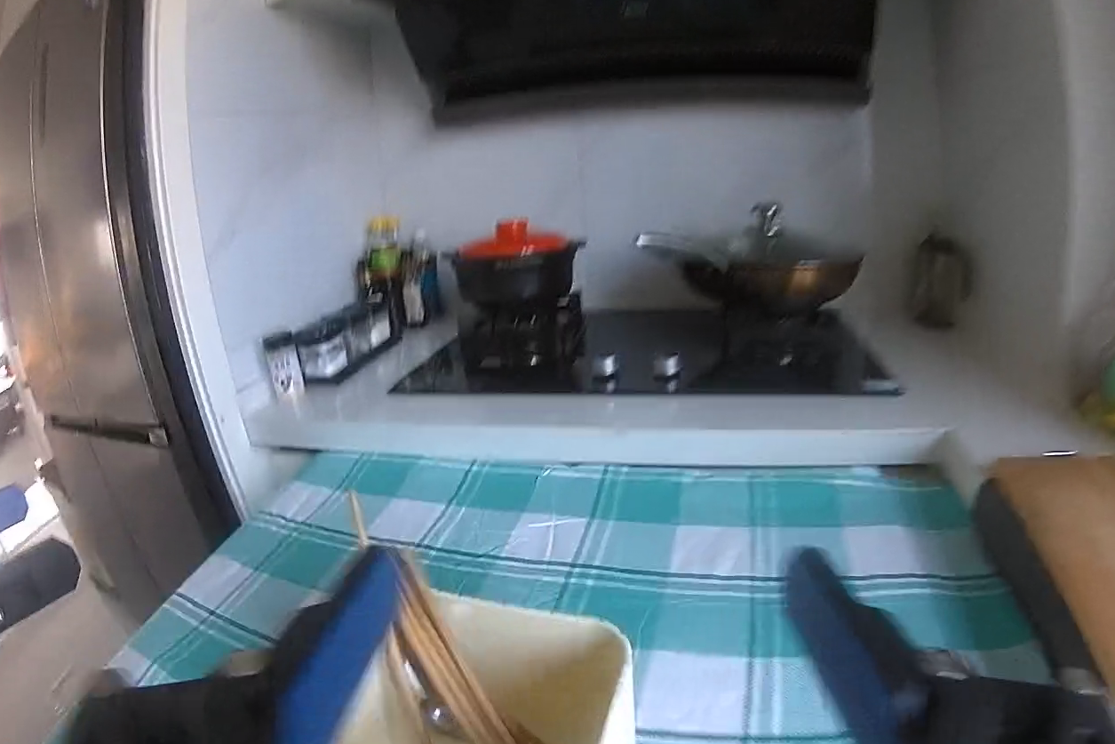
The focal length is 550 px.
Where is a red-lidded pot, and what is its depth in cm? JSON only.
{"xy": [522, 265], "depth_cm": 85.3}
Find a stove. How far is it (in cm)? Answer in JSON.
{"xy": [533, 349], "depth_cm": 90.0}
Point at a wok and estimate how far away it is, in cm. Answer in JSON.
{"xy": [769, 269], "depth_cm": 71.7}
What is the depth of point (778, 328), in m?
0.803
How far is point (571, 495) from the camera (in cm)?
61.7
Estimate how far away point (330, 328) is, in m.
0.869
